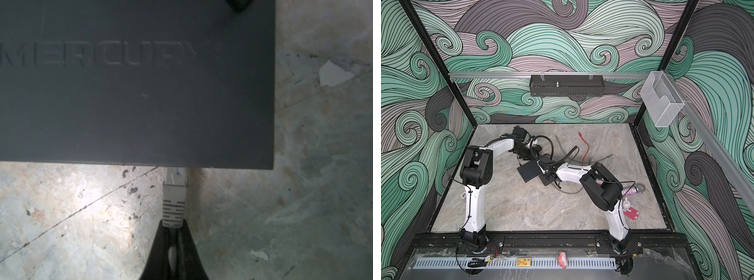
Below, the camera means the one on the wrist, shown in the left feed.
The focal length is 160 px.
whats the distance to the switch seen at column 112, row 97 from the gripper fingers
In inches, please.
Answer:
approximately 3.0 inches
